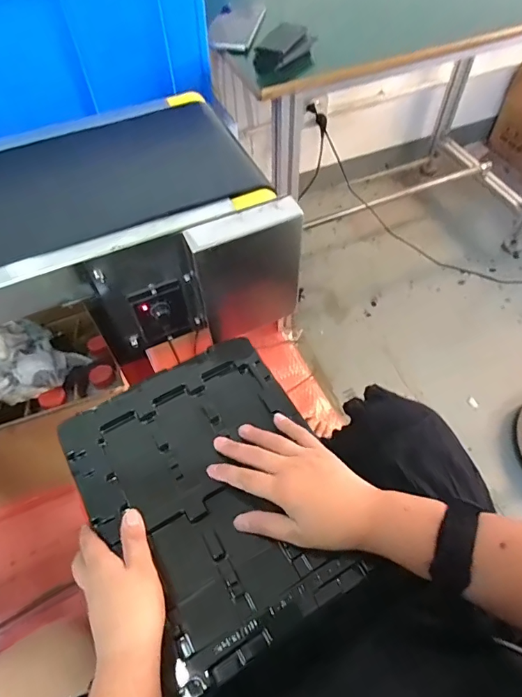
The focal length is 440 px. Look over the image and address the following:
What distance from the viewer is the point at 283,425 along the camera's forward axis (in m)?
0.444

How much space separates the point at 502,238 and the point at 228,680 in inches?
61.41

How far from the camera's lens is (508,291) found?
141.8 centimetres

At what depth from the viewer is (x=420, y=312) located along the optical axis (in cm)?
137.7

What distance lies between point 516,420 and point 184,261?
1.053 metres

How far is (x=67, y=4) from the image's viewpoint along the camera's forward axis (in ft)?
1.900

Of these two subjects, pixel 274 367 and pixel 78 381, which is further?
pixel 274 367

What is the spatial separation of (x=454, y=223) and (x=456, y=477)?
1265 mm

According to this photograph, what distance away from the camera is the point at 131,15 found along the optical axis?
0.622 meters

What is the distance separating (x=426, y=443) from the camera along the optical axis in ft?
1.631

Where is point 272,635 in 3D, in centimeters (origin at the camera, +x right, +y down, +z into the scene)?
(0.9, 23.4, 35.9)

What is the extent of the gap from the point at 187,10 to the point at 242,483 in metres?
0.654

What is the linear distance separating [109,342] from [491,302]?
1271mm

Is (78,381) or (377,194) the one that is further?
(377,194)

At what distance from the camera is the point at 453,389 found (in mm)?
1238

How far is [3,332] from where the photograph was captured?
89.9 centimetres

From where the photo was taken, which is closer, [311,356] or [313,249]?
[311,356]

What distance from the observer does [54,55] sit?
616mm

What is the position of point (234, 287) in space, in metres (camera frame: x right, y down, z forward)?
(-0.042, -0.095, 0.696)

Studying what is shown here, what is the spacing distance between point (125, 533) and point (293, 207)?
0.351 meters

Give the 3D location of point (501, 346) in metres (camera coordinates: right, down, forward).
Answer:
(0.718, -0.006, 1.317)

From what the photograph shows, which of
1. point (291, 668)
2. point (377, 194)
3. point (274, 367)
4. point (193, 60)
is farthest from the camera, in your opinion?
point (377, 194)

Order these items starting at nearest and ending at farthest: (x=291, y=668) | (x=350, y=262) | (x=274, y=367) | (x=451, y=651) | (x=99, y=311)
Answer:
(x=451, y=651) → (x=291, y=668) → (x=99, y=311) → (x=274, y=367) → (x=350, y=262)
